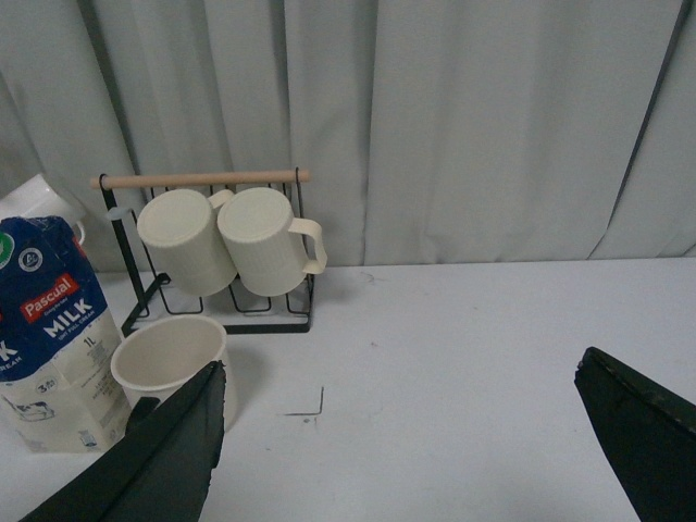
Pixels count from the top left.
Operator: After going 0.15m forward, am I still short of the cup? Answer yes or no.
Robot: Yes
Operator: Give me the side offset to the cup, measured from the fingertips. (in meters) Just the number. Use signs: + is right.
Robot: -0.180
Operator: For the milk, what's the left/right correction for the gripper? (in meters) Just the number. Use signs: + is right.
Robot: -0.226
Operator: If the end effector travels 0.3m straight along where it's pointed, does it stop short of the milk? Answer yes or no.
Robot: No
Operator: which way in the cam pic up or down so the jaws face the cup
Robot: down
